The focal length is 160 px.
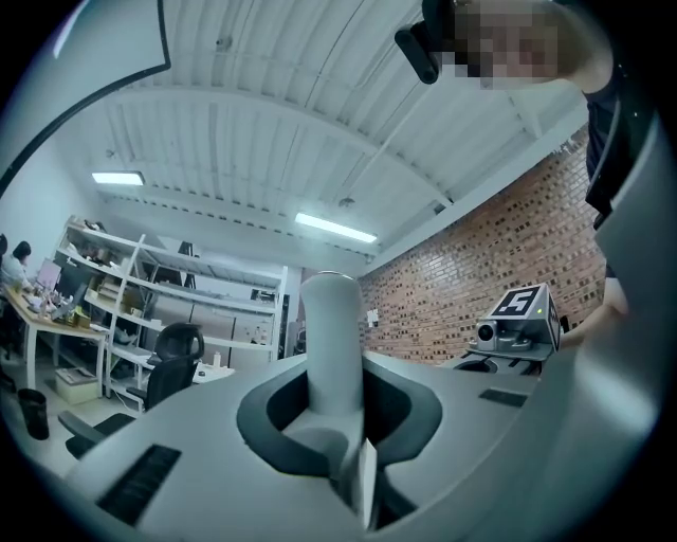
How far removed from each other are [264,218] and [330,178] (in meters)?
1.184

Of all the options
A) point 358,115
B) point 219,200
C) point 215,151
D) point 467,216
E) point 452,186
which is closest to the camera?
point 358,115

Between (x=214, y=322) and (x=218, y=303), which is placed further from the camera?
(x=214, y=322)

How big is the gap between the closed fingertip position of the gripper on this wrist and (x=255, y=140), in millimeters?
2021

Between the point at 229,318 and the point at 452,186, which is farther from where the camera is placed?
the point at 229,318

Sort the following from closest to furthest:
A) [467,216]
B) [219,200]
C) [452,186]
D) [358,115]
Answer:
1. [358,115]
2. [467,216]
3. [452,186]
4. [219,200]

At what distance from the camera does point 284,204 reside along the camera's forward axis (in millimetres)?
2224

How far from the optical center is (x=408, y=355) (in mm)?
1970

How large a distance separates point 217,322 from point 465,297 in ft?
13.087

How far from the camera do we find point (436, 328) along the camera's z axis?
1720mm

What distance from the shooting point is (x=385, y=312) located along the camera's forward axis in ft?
8.584

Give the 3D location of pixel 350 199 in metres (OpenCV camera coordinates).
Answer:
(0.196, -0.712, 1.683)

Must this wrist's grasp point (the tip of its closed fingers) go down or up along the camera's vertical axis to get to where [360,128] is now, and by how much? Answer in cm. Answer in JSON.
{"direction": "up", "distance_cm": 139.3}

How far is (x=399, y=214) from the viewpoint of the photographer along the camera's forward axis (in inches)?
92.88

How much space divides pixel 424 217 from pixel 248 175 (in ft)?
8.559

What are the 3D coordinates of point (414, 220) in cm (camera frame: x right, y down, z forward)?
(134.2, -71.7, 242.6)

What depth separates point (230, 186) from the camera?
186.3 centimetres

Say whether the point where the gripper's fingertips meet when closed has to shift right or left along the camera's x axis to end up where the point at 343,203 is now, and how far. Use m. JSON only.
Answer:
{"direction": "right", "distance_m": 0.108}

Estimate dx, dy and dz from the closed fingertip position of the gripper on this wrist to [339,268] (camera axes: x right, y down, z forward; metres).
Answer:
(0.115, 0.032, 3.098)

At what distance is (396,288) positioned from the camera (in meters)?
2.525

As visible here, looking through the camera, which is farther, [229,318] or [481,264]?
[229,318]

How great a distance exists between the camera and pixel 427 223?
2158 millimetres

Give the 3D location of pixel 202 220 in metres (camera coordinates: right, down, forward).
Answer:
(-2.254, -0.751, 2.267)

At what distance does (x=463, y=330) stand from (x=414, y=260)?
1.212 meters

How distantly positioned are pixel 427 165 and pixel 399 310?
2.069 metres

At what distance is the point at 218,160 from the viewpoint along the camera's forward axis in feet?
4.850

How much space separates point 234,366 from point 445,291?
12.165ft
